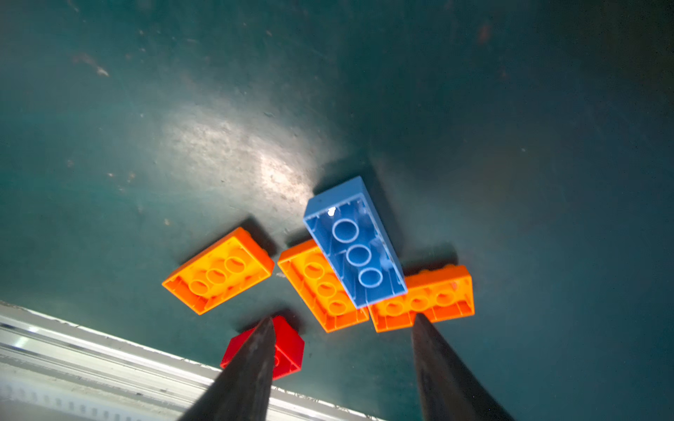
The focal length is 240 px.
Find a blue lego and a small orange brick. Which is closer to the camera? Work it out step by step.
Blue lego: at (342, 222), depth ≈ 12.4 cm
Small orange brick: at (438, 295), depth ≈ 15.6 cm
Depths: 12.4 < 15.6
Answer: blue lego
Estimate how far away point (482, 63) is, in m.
0.107
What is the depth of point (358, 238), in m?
0.124
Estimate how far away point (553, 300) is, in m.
0.167
